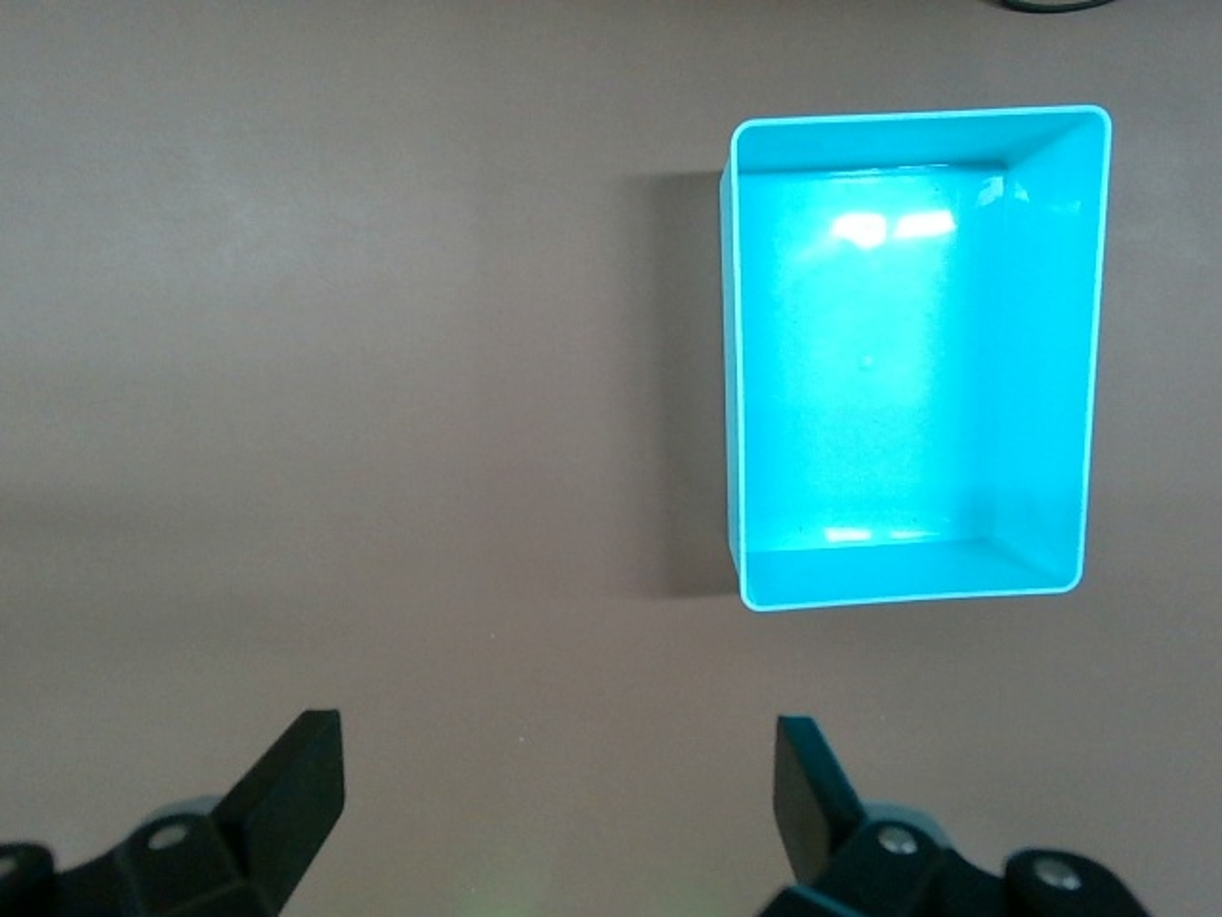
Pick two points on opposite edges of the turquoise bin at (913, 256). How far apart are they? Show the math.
True size ≈ 32.8 cm
Opposite edges: (914, 114), (927, 599)
Size in the image = √((927 - 914)² + (599 - 114)²) = 485 px
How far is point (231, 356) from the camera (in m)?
0.575
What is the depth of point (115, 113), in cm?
54.2
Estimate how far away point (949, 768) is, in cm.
65.5
